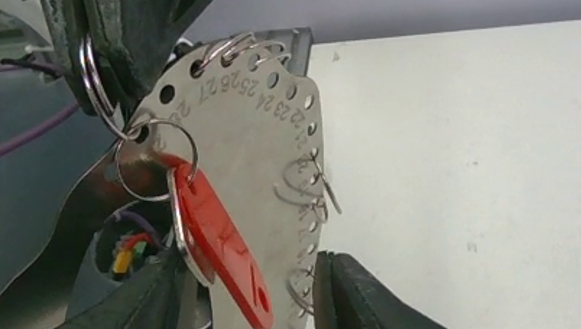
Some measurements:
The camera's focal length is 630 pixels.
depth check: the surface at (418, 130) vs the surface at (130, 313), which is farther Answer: The surface at (418, 130) is deeper.
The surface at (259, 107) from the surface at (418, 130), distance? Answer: My estimate is 0.413 metres.
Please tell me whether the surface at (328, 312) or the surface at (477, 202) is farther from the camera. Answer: The surface at (477, 202) is more distant.
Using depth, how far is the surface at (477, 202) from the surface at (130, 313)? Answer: Roughly 0.404 metres in a straight line.
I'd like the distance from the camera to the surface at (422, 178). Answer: Depth: 0.497 metres.
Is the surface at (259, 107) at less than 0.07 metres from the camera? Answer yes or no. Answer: No
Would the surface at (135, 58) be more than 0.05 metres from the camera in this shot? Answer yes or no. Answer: Yes
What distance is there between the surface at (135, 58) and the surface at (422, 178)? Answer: Around 0.406 metres.
